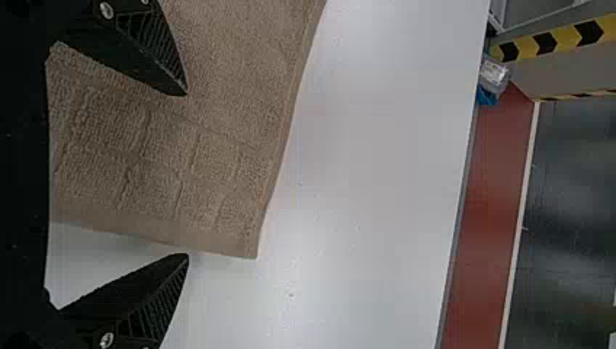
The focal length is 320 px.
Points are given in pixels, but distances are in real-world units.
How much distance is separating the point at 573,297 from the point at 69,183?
4607mm

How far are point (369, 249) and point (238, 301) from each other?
130 millimetres

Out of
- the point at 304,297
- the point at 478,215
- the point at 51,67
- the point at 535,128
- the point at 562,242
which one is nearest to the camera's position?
the point at 51,67

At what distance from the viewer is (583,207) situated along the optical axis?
11.461ft

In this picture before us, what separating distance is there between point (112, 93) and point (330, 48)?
16.1cm

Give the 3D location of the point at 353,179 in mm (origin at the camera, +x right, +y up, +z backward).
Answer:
(36, -6, -278)

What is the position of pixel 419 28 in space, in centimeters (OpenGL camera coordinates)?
(11.0, 14.9, -32.3)

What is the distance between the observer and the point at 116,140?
17.3 cm

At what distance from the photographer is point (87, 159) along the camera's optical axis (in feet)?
0.539

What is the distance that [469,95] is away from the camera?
0.388 metres

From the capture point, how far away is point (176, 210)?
19.3cm

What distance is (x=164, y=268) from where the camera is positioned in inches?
6.27

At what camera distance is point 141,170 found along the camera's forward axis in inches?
7.10

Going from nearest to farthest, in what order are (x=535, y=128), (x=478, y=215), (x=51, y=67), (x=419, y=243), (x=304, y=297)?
(x=51, y=67) < (x=304, y=297) < (x=419, y=243) < (x=478, y=215) < (x=535, y=128)

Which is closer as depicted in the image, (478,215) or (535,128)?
(478,215)

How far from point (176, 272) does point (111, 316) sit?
0.136ft

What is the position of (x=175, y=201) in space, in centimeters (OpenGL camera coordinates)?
(-8.4, -1.7, -19.2)

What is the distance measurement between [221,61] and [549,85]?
264.2 cm

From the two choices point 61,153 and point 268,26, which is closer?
point 61,153

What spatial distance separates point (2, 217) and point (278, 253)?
0.539 ft

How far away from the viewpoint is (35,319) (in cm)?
9.8

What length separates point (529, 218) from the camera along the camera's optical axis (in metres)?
2.619
